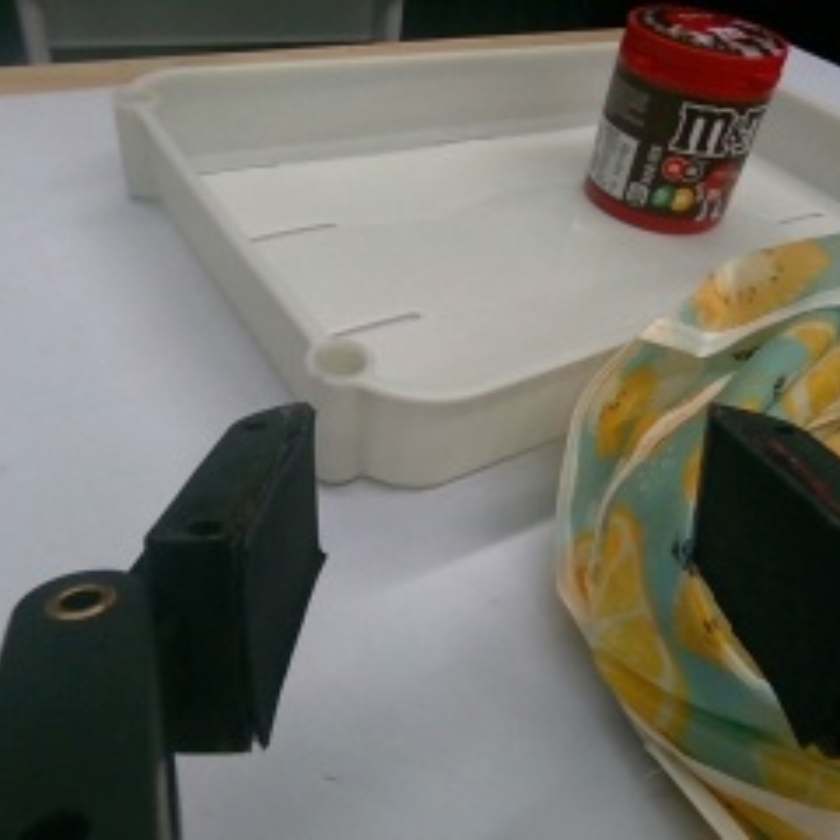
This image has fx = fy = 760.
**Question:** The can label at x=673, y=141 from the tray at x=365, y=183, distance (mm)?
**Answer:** Around 128 mm

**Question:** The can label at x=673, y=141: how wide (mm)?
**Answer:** Around 59 mm

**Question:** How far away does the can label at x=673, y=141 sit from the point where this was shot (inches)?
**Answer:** Around 11.9 in

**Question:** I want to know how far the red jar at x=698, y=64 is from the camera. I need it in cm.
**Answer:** Around 28.4 cm

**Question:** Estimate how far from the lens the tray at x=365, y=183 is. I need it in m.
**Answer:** Around 0.327 m

